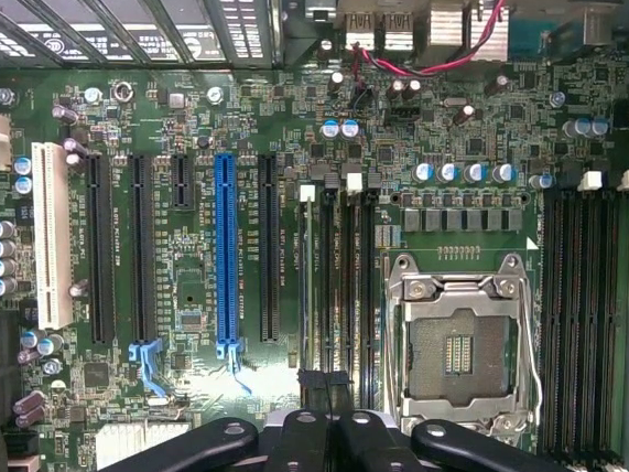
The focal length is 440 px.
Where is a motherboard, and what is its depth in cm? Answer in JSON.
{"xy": [259, 229], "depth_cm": 20.9}
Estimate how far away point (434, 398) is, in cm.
22.0
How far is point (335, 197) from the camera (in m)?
0.203
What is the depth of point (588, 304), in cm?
21.8
